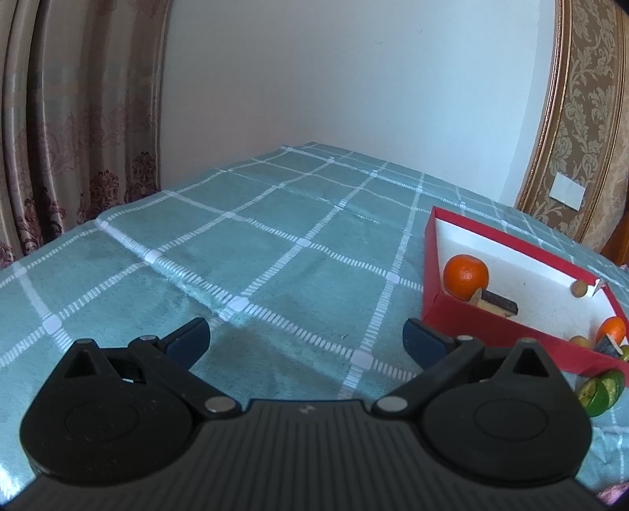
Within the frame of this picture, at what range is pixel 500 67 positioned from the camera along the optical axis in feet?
2.05

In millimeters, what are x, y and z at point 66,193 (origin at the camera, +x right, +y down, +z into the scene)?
(-549, -127, 494)

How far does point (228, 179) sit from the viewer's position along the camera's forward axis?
388mm

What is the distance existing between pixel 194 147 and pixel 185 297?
2.810 ft

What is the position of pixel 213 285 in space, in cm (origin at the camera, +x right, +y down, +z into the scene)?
(-6.7, 2.6, 20.3)

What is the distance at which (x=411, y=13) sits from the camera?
605 mm

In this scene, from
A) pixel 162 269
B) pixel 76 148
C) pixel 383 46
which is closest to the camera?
pixel 162 269

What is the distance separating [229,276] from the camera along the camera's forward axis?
0.22 meters

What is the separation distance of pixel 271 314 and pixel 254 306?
13 mm

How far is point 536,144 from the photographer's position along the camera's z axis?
2.097 ft

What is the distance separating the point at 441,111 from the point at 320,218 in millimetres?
680

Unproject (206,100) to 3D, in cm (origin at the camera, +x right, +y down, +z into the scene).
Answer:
(-32.0, -47.6, 81.8)

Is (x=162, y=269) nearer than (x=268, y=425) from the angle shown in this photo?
No

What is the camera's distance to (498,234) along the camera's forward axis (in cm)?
31.4

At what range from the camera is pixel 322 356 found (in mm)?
167

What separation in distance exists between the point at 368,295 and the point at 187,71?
3.042 ft

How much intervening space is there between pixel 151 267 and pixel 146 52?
2.968ft

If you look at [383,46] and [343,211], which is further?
[383,46]

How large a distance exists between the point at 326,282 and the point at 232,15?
89.8 cm

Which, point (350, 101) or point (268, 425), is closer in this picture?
point (268, 425)

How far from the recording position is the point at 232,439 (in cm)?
4.8

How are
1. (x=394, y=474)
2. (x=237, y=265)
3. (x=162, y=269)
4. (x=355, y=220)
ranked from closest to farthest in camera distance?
1. (x=394, y=474)
2. (x=162, y=269)
3. (x=237, y=265)
4. (x=355, y=220)

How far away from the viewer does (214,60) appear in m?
0.75
